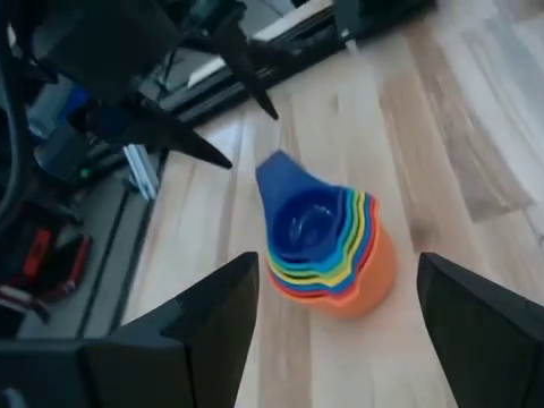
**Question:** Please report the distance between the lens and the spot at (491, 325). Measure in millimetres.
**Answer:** 66 mm

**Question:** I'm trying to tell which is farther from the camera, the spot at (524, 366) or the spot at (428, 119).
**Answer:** The spot at (428, 119)

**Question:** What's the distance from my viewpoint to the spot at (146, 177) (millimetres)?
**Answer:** 514 mm

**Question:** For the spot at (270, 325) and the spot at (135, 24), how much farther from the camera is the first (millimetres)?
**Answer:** 121 mm

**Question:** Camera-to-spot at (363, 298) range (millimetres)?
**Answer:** 216 mm

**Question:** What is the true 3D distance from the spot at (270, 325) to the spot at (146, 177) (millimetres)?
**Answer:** 305 mm

